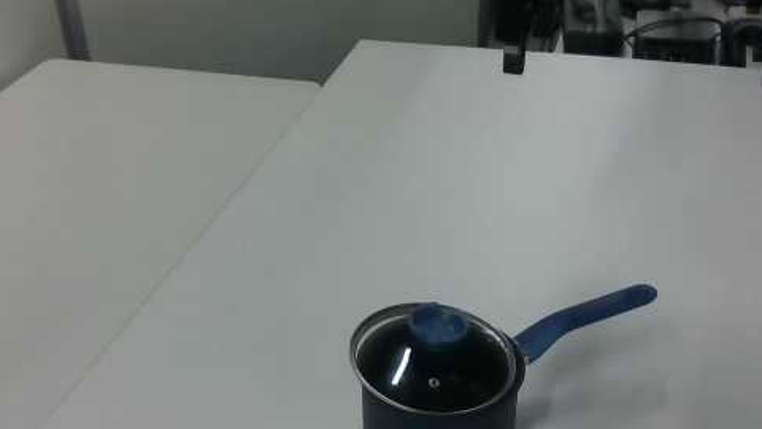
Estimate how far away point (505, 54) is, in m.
1.011
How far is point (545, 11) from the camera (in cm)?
106.7
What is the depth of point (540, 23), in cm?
107.8
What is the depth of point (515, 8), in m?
0.960
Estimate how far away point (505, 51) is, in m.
1.008
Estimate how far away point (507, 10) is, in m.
0.965
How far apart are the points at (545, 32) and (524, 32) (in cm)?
10.5
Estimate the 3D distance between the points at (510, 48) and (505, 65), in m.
0.021
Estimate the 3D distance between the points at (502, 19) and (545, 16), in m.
0.124
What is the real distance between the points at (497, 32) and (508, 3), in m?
0.031
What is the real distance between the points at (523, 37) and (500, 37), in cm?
2.5
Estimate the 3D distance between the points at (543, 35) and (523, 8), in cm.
13.4
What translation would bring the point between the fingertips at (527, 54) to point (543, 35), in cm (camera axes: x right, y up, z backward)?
2.4, 2.8, -2.5
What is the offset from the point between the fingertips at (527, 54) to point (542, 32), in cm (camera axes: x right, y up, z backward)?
2.1, 3.1, -2.4
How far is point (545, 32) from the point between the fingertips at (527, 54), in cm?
4.5
